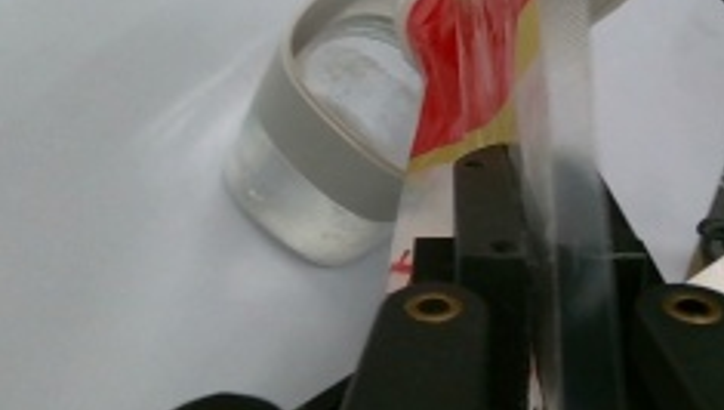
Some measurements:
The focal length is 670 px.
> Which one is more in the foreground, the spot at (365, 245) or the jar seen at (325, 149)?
The jar seen at (325, 149), by the look of it.
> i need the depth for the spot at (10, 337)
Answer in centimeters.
Looks like 24.7 cm.
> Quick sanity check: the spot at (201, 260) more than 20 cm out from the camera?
Yep.
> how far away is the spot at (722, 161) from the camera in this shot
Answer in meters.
Roughly 0.407 m.
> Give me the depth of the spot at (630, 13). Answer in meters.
About 0.420 m.
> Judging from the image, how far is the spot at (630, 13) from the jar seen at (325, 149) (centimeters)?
Best guess: 30.3 cm.
